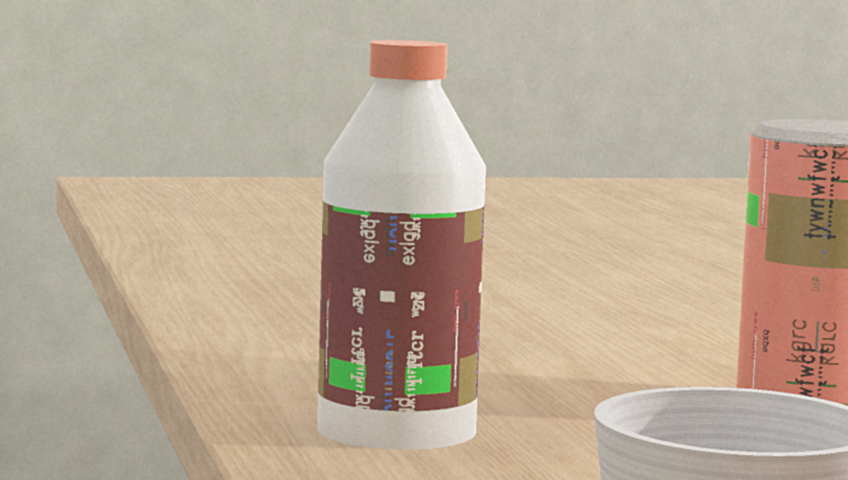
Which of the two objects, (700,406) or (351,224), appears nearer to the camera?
(700,406)

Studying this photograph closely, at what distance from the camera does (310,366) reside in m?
0.962

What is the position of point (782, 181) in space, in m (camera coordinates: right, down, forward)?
(0.145, -0.024, 0.864)

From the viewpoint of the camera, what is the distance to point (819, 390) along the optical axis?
868 millimetres

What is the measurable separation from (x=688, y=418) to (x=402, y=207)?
0.249 meters

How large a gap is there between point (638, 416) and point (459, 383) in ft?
0.858

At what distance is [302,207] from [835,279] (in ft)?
2.170

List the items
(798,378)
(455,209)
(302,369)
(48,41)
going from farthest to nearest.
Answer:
1. (48,41)
2. (302,369)
3. (798,378)
4. (455,209)

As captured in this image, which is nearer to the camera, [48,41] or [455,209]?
[455,209]

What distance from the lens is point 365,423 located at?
0.820 m

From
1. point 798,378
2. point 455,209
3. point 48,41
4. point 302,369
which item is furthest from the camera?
point 48,41

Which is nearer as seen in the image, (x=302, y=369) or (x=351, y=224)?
(x=351, y=224)

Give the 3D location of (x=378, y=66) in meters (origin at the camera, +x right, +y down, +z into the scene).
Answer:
(-0.017, -0.067, 0.818)

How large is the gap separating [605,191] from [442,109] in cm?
80.2

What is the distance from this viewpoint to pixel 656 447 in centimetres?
51.7

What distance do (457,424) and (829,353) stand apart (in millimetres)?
158

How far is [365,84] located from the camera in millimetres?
3703

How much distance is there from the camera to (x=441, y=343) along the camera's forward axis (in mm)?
817

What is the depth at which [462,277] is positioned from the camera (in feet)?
2.688

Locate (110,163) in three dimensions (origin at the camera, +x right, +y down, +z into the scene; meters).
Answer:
(-0.507, -0.124, 3.446)

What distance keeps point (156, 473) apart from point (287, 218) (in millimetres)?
2228

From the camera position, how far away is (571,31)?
3.944 m

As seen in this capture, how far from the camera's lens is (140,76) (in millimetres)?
3455
